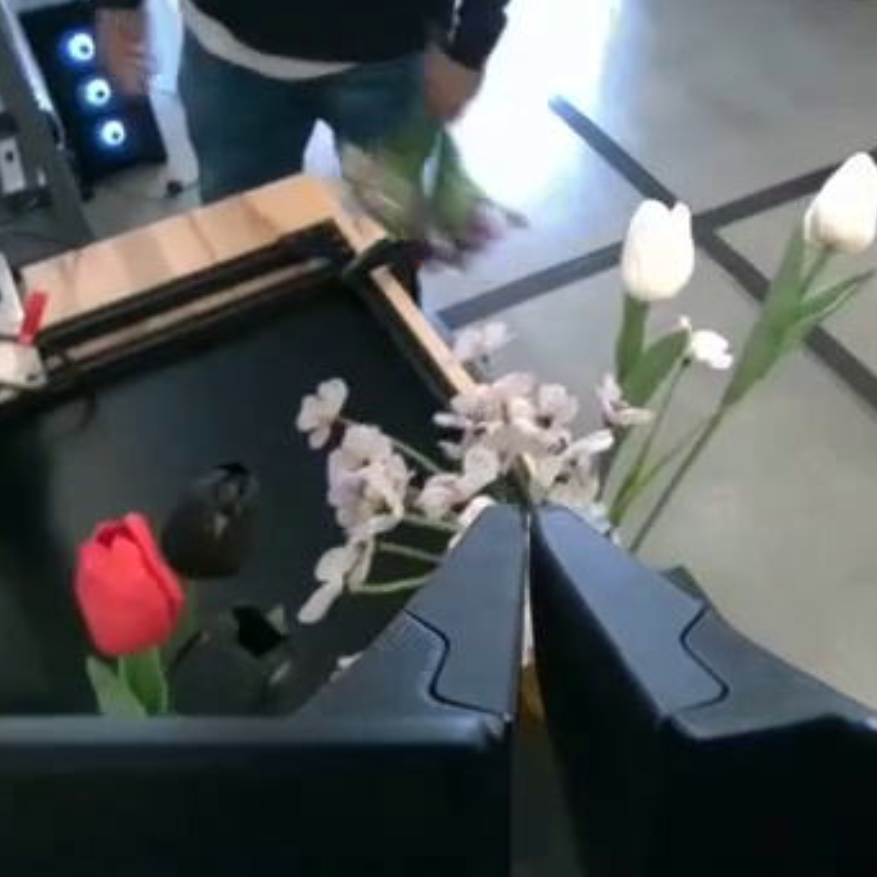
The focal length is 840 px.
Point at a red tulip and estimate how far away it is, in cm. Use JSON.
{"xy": [132, 595], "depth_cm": 27.1}
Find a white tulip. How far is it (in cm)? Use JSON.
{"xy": [657, 255], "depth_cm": 38.5}
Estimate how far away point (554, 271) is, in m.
2.061
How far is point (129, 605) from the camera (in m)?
0.272
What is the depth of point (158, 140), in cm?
226.4
